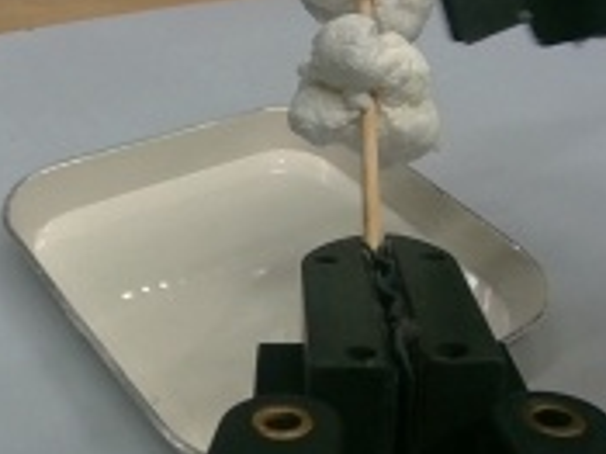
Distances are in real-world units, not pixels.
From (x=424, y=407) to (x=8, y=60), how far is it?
0.348 metres

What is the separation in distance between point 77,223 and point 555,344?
179 mm

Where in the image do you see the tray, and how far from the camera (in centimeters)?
[88, 199], 28.5 centimeters

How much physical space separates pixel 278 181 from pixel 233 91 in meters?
0.080

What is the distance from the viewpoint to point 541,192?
34.4 centimetres

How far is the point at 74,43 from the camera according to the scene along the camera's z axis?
15.57 inches

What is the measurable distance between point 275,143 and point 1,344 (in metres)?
0.150

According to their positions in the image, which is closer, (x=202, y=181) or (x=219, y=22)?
(x=202, y=181)

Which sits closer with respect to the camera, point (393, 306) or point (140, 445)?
point (393, 306)

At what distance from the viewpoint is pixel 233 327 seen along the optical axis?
0.815ft

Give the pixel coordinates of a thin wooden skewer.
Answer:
(372, 175)

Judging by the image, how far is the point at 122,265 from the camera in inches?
10.45

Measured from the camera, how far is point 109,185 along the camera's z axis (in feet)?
0.951

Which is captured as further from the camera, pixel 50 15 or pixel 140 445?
pixel 50 15

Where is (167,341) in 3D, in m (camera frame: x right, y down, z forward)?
(-0.043, 0.037, 0.240)

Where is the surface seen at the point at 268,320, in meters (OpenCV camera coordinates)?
(-0.012, 0.032, 0.254)

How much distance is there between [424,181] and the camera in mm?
300

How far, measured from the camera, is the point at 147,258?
27.0 centimetres

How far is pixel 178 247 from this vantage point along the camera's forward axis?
27.7cm
